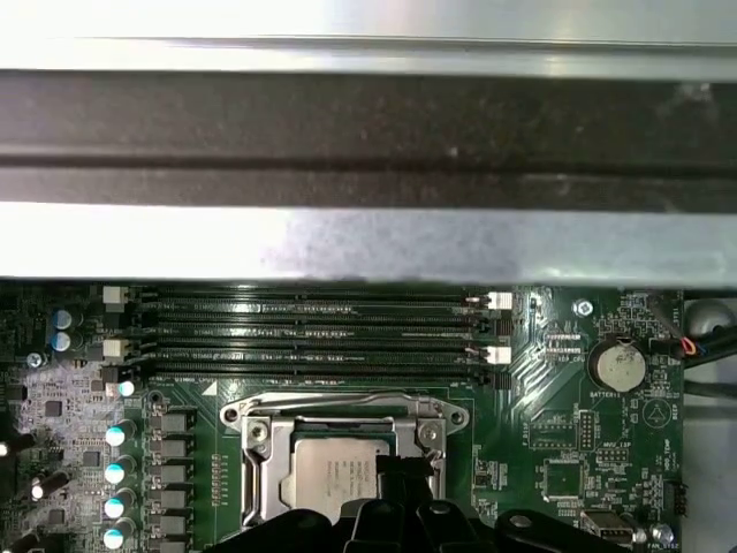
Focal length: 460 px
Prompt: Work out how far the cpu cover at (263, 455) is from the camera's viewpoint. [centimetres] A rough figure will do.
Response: I'd estimate 19 centimetres.

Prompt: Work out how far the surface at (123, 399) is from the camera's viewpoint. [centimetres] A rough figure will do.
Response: I'd estimate 19 centimetres.

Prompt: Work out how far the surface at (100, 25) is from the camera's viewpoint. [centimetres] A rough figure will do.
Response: I'd estimate 22 centimetres.

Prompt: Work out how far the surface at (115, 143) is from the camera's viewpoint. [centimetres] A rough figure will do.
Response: I'd estimate 4 centimetres.

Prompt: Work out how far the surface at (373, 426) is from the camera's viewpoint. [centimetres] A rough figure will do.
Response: I'd estimate 19 centimetres.

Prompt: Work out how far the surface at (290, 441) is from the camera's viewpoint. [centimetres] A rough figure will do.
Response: I'd estimate 18 centimetres.

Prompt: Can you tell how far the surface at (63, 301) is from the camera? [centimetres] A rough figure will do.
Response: About 19 centimetres.

